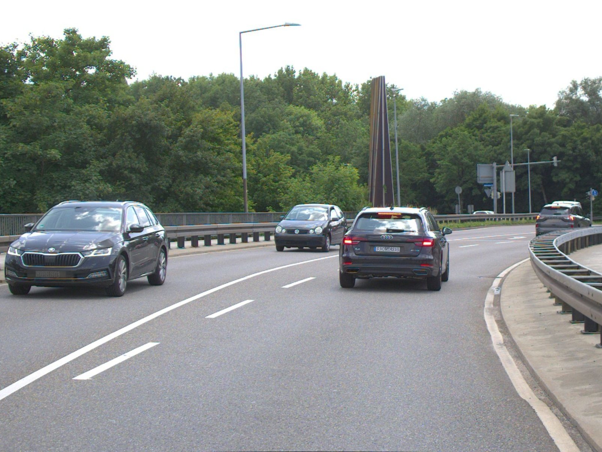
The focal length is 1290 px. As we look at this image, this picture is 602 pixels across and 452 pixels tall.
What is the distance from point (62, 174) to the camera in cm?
5002

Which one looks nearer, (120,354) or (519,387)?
(519,387)

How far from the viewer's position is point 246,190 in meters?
57.6

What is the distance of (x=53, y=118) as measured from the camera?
162 feet

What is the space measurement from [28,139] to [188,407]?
1692 inches

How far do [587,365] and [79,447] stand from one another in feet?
17.7

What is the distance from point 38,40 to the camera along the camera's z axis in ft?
192

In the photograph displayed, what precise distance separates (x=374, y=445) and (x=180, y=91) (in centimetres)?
4886

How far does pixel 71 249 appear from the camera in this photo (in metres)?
19.9

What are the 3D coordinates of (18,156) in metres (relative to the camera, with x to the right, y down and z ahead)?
(-11.49, -2.82, 52.58)

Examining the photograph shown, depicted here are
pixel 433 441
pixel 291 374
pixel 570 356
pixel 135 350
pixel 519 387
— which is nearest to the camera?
pixel 433 441

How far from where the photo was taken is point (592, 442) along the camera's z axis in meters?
8.30

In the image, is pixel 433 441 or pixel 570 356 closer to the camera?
pixel 433 441

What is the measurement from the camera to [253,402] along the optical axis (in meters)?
10.1

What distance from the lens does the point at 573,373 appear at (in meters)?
11.3

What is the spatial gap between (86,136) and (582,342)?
3834 cm

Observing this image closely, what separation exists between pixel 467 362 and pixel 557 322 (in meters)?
3.41

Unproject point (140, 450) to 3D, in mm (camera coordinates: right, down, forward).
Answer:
(-994, 1381, 8016)

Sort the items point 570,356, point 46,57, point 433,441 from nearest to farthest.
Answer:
1. point 433,441
2. point 570,356
3. point 46,57

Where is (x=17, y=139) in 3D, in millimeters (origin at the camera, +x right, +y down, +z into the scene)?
(-11002, -3334, 50059)

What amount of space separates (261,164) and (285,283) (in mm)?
32088

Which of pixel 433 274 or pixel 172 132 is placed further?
pixel 172 132

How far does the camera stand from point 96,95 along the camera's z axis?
54046 mm
